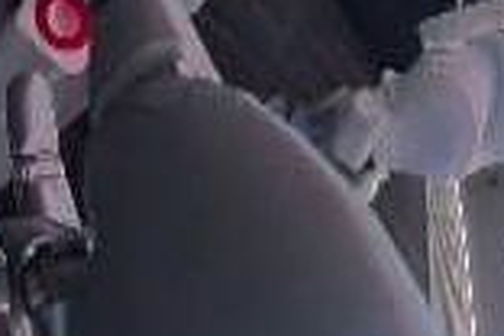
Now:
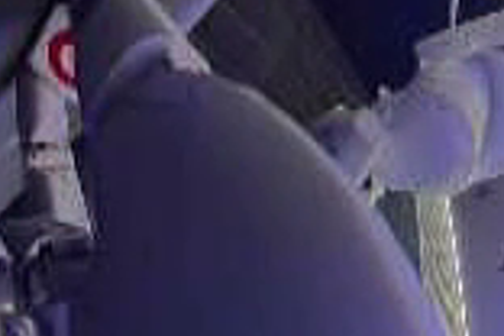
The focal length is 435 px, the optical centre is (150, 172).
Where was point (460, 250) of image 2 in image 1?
[469, 241]
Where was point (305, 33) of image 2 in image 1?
[316, 14]
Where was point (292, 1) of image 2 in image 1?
out of view
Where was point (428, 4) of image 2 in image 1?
out of view
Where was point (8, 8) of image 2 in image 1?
out of view
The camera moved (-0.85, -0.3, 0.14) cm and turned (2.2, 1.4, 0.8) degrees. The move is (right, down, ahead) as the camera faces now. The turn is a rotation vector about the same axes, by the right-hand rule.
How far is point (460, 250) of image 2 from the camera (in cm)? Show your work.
Match in image 1: (469, 241)
Lens distortion: too large to triangulate
Estimated depth ~ 187.1 cm
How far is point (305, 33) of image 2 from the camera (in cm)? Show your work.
Match in image 1: (316, 14)
Lens distortion: too large to triangulate
Estimated depth ~ 215.9 cm
